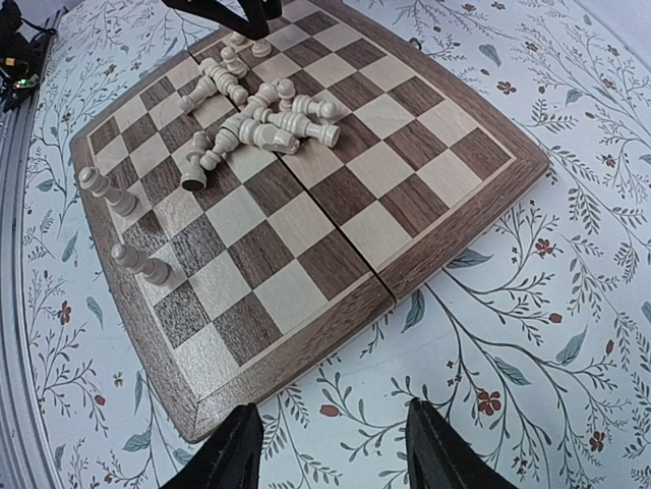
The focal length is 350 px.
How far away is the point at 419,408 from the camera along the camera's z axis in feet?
0.28

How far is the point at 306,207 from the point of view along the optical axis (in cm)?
20.0

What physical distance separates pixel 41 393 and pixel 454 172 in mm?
358

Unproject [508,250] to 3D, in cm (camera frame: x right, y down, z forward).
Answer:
(11.6, 0.5, 20.3)

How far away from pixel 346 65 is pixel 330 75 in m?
0.02

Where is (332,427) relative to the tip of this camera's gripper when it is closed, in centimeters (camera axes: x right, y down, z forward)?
(0.1, 5.4, 8.7)

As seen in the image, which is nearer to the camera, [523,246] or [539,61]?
[523,246]

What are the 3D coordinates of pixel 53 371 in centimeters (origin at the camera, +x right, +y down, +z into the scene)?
(-22.3, 10.5, 20.8)

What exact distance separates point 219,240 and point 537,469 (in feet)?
0.79

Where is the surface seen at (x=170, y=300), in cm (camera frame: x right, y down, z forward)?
(-9.4, 3.4, 19.1)

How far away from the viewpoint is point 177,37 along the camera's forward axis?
1.064 ft

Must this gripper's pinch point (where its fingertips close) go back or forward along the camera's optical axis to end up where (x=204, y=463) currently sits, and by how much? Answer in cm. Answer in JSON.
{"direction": "back", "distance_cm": 3.1}

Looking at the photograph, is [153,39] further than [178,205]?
Yes

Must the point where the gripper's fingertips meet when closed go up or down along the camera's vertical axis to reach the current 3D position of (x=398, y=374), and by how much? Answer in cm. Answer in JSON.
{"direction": "down", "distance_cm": 2.3}

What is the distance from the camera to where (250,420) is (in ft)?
0.29

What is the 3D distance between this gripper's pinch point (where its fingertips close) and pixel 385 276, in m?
0.10

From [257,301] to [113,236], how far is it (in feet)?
0.40

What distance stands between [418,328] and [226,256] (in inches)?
4.72

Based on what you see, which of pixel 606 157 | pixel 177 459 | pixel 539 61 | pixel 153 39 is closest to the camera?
pixel 177 459

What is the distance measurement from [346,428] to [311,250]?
0.343 ft

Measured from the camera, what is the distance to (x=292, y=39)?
25.7 centimetres

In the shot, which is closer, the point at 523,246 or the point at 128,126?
the point at 523,246

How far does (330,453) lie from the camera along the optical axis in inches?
6.88

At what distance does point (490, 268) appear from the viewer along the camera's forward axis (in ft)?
0.66

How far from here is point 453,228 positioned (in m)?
0.18

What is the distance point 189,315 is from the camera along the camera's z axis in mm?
187

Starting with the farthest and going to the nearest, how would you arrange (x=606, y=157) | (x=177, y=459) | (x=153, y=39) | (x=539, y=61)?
(x=153, y=39) > (x=539, y=61) > (x=606, y=157) > (x=177, y=459)
